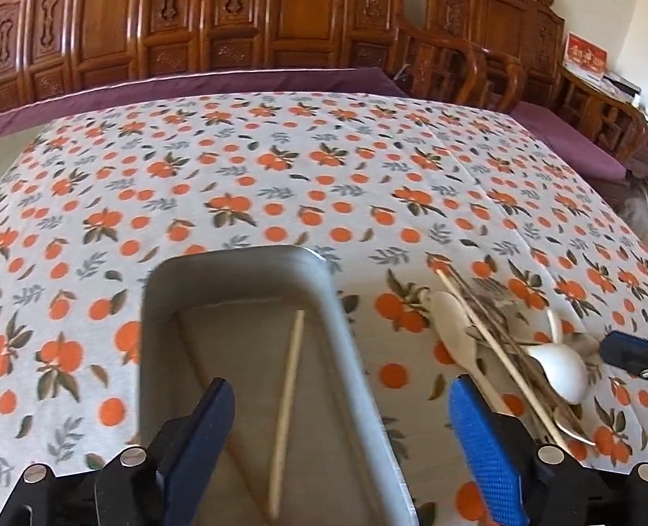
The point at 246,513 appears at a camera distance of 17.3cm.
Along the camera's viewing axis, the point at 527,515 is 5.8cm out.
Straight-line distance, the point at 321,28 to the point at 527,515: 136.6cm.
The point at 317,325 sits 26.6cm from the camera.
In camera coordinates, the point at 68,172 has a depth of 40.5cm.
Taking depth into account, the point at 246,513 and the point at 219,296 are 15.5cm apart.
